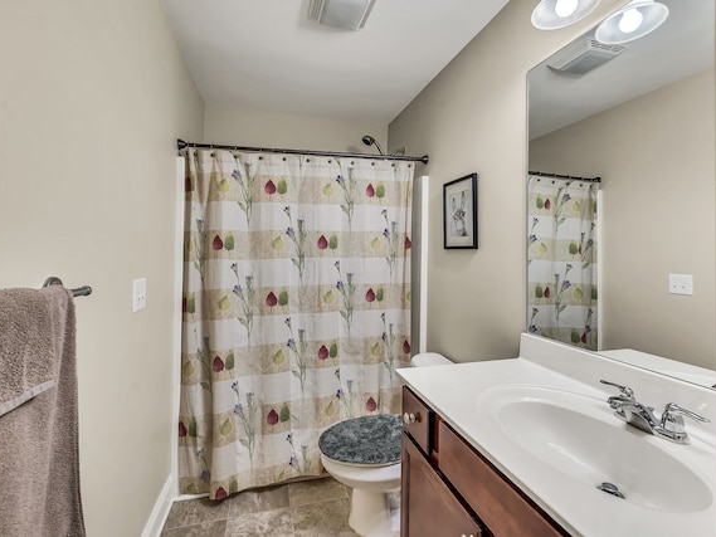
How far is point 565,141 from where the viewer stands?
1193 millimetres

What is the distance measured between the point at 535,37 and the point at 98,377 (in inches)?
75.7

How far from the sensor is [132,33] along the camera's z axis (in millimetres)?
1126

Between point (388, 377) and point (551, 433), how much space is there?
1.15 meters

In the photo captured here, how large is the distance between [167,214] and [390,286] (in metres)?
1.26

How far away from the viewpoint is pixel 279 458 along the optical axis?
1.84 m

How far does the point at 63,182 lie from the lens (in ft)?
2.61

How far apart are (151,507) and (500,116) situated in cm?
229

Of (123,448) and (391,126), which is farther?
(391,126)

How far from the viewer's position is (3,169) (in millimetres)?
617

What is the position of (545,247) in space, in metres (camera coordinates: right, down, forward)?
(0.71, -0.08, 1.28)

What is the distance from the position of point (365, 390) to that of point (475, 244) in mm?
1076

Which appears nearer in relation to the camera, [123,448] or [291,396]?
[123,448]

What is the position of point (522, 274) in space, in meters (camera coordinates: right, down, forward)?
(0.66, 0.03, 1.35)

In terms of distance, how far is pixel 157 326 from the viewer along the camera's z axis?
1.46m

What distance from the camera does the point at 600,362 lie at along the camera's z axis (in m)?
1.05

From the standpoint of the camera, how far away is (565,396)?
1.02m

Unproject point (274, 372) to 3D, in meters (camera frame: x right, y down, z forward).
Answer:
(-0.46, 0.58, 1.83)

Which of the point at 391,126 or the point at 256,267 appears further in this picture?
the point at 391,126

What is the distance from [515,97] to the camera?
4.52 feet

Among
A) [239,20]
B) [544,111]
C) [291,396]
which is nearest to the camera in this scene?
[544,111]

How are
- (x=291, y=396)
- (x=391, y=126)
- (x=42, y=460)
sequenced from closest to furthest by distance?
(x=42, y=460)
(x=291, y=396)
(x=391, y=126)

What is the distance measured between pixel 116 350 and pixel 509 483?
3.90 feet
